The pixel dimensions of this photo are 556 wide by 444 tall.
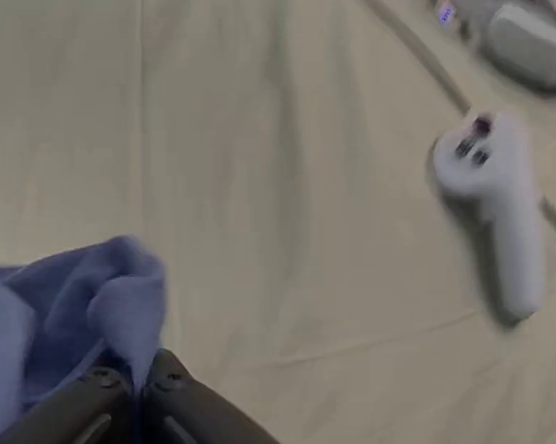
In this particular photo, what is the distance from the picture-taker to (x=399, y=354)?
0.19 meters

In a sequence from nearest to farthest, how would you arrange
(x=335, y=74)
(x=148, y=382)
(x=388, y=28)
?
(x=148, y=382)
(x=335, y=74)
(x=388, y=28)

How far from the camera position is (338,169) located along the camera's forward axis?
0.769ft

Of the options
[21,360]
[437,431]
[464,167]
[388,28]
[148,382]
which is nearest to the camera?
[148,382]

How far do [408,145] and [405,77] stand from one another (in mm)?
71

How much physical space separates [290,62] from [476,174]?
14.5 cm

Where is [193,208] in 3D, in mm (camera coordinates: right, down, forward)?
(-42, -7, 200)

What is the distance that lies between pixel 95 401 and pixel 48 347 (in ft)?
0.26

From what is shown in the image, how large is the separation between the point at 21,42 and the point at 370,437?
329mm

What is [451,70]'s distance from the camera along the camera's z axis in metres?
0.32

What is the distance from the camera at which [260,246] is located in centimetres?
20.0

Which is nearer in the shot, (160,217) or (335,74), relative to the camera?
(160,217)

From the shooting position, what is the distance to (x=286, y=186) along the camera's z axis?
220 mm

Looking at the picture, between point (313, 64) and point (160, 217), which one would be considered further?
point (313, 64)

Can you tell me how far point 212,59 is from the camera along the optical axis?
258 millimetres

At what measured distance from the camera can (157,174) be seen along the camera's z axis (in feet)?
0.67

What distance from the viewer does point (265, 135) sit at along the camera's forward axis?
0.769 feet

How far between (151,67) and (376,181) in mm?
160

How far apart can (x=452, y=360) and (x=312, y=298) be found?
8.5 centimetres

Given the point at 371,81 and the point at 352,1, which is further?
the point at 352,1

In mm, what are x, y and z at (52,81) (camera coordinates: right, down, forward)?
(-141, -91, 218)

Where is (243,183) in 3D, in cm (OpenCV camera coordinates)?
(-1.8, -2.0, 21.4)

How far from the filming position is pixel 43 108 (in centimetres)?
20.6
